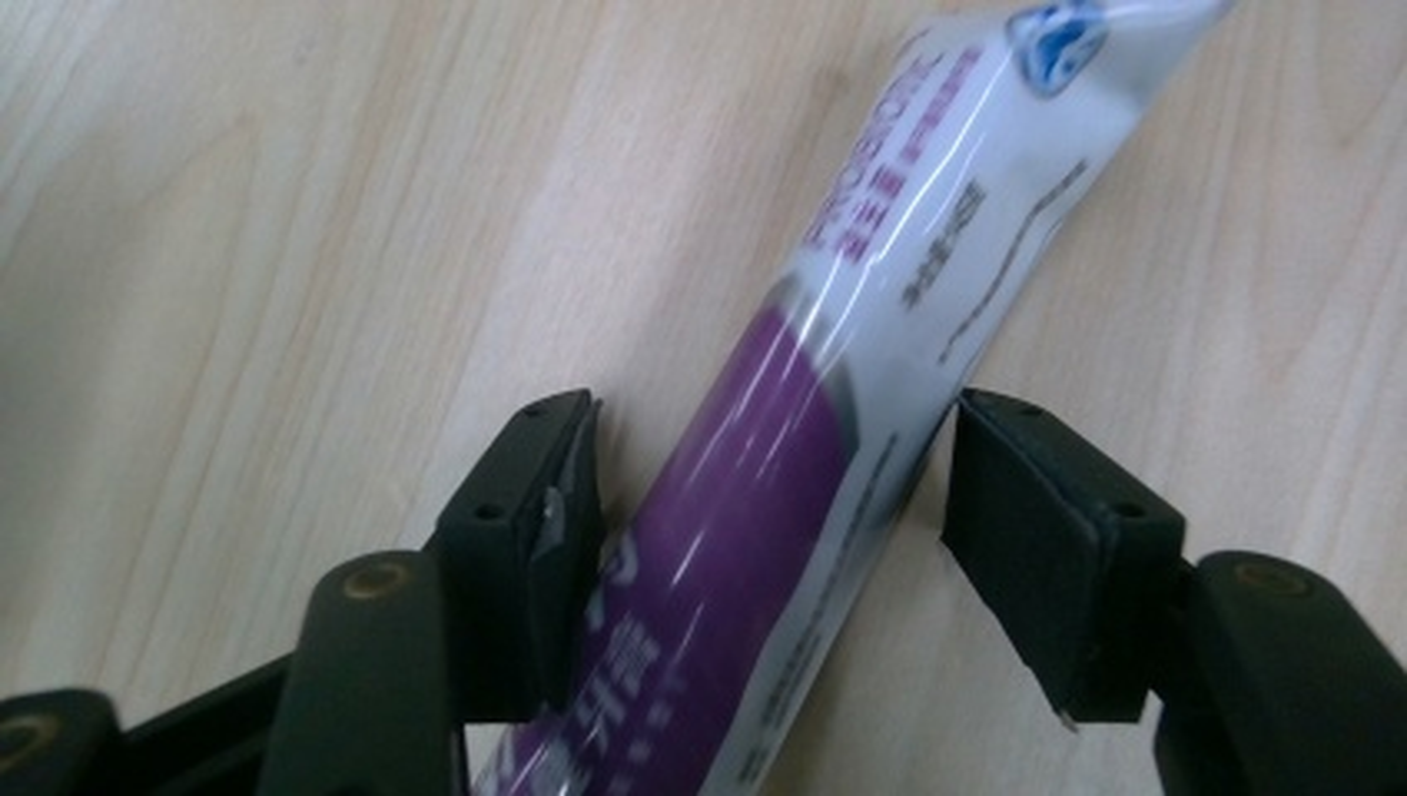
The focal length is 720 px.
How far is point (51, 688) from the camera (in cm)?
10.6
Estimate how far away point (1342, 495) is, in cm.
11.0
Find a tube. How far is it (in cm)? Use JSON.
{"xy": [1017, 94], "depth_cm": 7.9}
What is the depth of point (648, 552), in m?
0.080
